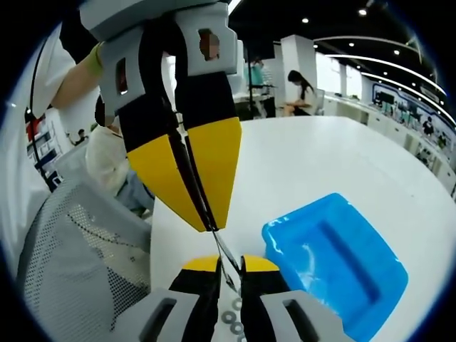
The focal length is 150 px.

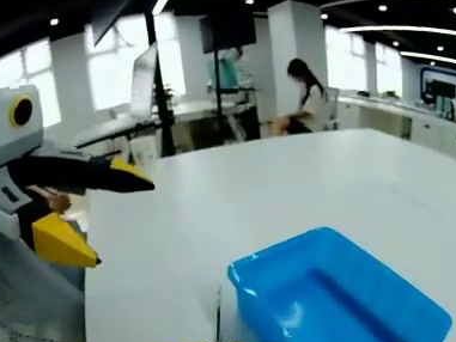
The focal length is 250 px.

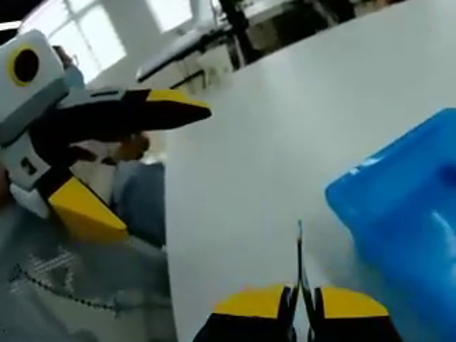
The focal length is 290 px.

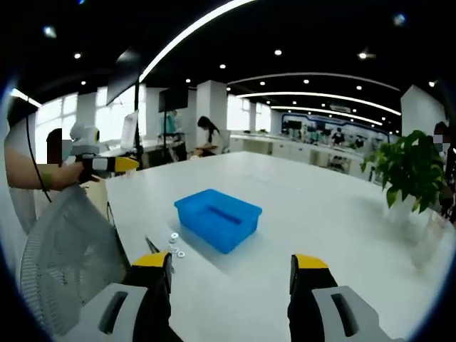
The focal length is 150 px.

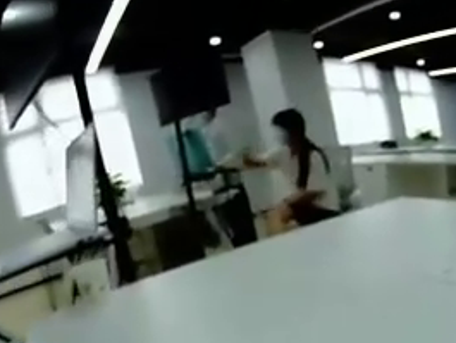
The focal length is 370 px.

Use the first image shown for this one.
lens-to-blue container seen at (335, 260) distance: 137 mm
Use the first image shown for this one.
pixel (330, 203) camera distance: 164 mm
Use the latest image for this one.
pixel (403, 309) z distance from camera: 393 mm
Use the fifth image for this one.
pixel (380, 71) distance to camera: 5762 mm
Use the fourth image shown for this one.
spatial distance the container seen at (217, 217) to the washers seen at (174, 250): 144 mm
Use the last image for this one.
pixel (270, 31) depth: 4083 mm
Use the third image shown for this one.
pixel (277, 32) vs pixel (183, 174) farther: pixel (277, 32)
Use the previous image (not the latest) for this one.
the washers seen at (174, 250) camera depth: 257 mm
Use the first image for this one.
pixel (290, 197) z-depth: 244 mm
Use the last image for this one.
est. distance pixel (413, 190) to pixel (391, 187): 343 mm
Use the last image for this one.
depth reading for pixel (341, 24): 4359 mm
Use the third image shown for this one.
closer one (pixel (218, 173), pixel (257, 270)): pixel (257, 270)
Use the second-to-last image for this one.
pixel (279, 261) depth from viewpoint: 240 mm
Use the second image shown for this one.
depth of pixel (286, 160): 628 mm
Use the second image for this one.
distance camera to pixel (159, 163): 695 mm
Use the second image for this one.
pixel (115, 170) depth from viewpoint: 207 mm
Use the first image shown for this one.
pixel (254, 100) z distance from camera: 1797 mm
